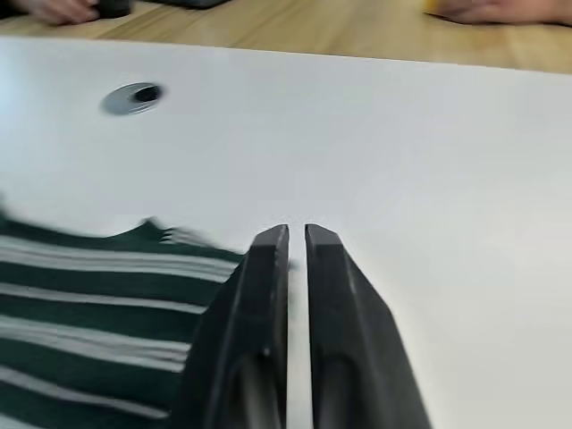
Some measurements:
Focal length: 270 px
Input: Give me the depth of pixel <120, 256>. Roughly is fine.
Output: ~14 cm
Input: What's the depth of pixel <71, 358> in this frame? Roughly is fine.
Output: ~11 cm
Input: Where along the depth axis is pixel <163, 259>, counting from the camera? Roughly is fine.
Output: ~13 cm
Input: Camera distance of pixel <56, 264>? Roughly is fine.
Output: ~14 cm
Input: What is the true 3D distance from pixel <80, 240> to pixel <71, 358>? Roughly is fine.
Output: ~6 cm
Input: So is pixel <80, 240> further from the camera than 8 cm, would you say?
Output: yes
